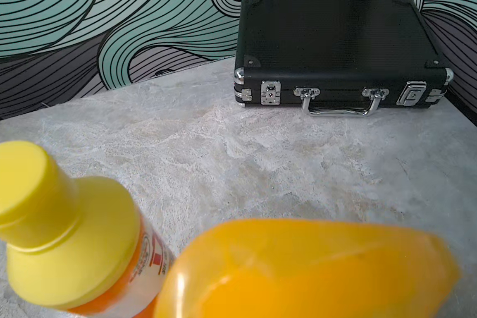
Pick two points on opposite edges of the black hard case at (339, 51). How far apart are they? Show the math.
True size ~ 29.1 cm
Endpoints: (237, 51), (440, 51)
Size in the image = 440 - 237 = 203 px
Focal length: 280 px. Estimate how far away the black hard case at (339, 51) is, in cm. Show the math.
Distance = focal length * true size / size in the image = 280 * 29.1 / 203 = 40.1 cm
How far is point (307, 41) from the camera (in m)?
0.422
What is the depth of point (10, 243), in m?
0.096
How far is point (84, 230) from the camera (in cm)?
10.7
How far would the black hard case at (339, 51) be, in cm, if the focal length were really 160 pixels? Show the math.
Distance = focal length * true size / size in the image = 160 * 29.1 / 203 = 22.9 cm
